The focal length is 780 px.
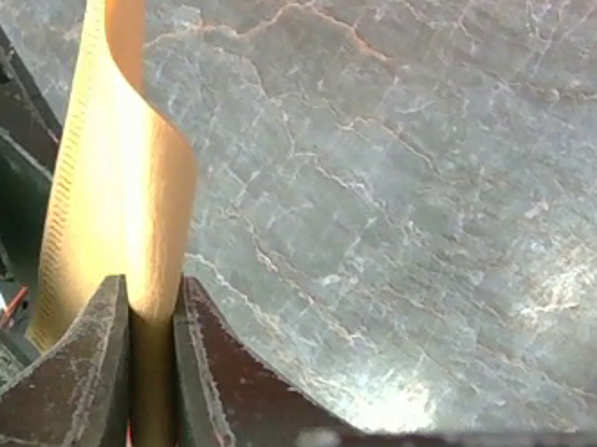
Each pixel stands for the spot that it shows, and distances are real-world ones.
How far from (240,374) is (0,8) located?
0.595 meters

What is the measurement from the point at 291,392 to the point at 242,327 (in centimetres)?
33.5

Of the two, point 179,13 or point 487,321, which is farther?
point 179,13

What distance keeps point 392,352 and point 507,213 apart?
0.271ft

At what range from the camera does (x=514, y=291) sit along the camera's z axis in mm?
361

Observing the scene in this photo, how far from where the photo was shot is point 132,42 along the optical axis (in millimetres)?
120

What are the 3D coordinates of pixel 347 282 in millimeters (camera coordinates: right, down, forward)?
(22, 29, 400)

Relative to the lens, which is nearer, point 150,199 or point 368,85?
point 150,199

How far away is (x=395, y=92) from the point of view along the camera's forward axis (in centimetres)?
41.2

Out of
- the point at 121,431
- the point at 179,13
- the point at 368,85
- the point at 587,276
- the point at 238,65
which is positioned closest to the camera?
the point at 121,431

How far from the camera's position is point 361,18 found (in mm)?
432

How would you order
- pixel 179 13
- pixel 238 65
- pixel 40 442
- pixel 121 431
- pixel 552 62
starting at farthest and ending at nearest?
pixel 179 13
pixel 238 65
pixel 552 62
pixel 121 431
pixel 40 442

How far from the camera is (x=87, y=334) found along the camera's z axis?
0.108 meters

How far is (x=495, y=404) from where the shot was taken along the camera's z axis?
1.161 ft

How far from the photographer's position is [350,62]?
16.88 inches

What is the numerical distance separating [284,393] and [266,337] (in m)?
0.327

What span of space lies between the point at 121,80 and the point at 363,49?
32.3 centimetres

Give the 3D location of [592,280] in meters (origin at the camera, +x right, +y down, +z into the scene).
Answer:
(0.119, 0.023, 0.348)

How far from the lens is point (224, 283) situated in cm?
43.6

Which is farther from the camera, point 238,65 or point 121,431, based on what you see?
point 238,65

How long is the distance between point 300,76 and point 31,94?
260 mm

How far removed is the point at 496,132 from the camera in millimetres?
382

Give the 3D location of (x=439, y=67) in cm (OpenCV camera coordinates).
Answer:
(6.8, -7.8, 40.3)
